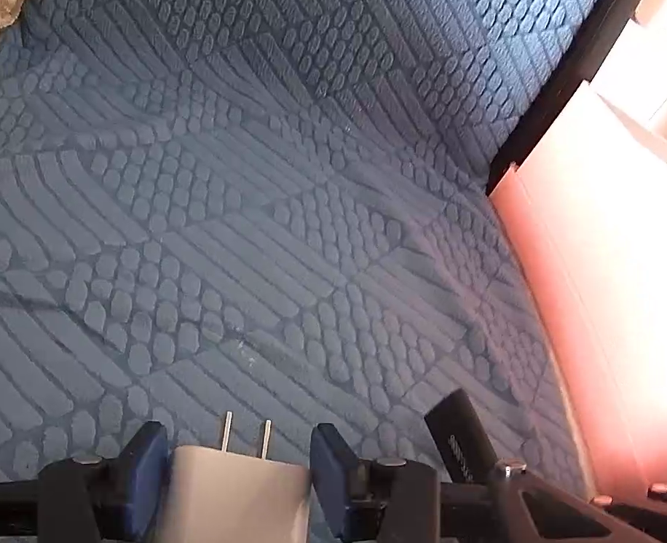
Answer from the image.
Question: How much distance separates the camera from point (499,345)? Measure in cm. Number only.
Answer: 29.9

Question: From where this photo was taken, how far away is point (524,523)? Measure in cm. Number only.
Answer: 7.8

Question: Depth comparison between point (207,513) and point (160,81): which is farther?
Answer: point (160,81)

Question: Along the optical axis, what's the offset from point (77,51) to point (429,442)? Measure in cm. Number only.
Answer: -6.0

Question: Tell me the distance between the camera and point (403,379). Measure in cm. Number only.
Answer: 24.7

